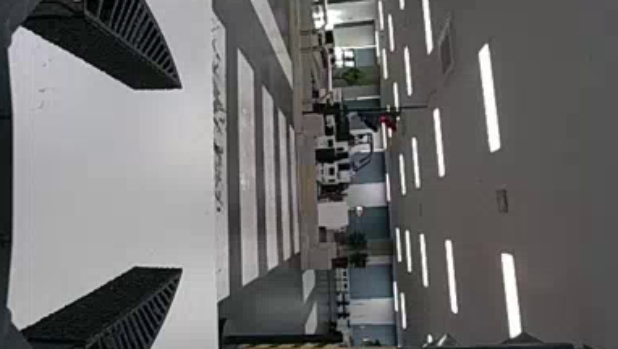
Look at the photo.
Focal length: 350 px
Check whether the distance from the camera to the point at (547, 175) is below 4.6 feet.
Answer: no
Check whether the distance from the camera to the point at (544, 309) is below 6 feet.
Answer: no
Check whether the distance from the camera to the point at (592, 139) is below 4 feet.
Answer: no
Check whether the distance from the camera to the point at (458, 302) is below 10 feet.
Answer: no
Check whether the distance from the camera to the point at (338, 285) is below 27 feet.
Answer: no
